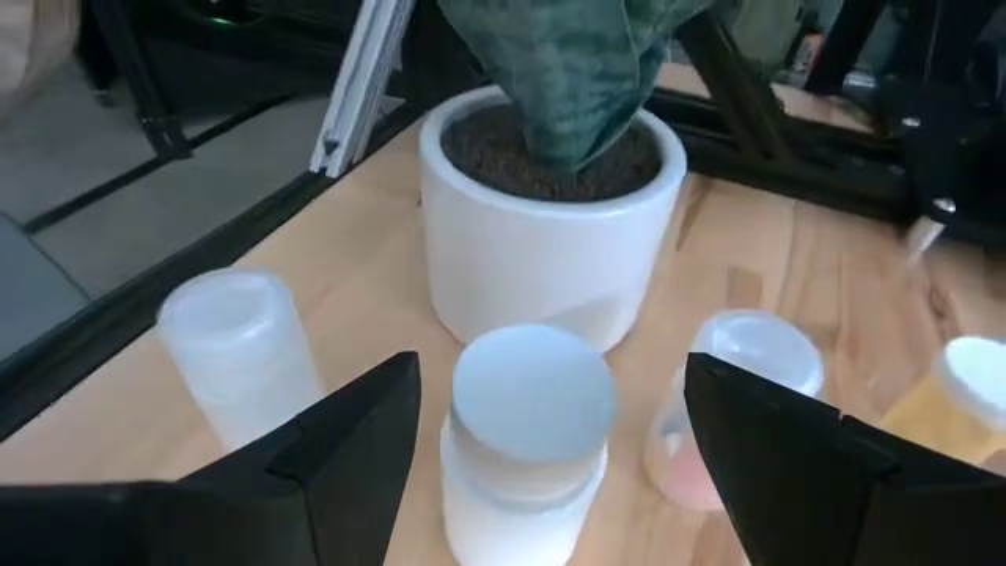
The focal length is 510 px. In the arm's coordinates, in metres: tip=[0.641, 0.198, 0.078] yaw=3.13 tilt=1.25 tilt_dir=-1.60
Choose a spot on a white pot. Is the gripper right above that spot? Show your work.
White pot: at (536, 261)
Going straight down, the gripper lands at: (561, 373)
Gap right in the image ≈ -0.003 m
Gap up in the image ≈ 0.056 m
Image right, in the arm's axes = (cos(yaw), sin(yaw)) = (cos(3.13), sin(3.13)) = (-1.000, 0.012)
Image up, in the arm's axes = (-sin(yaw), cos(yaw)) = (-0.012, -1.000)
Move = gap right * image right + gap up * image up = -0.003 * (-1.000, 0.012) + 0.056 * (-0.012, -1.000) = (0.002, -0.056) m
Goal = tip + move = (0.641, 0.198) + (0.002, -0.056) = (0.643, 0.142) m
Distance to move = sqrt(0.002^2 + (-0.056)^2) = 0.056 m
Lined up (within 0.02 m)? 0.056 >= 0.02, so no
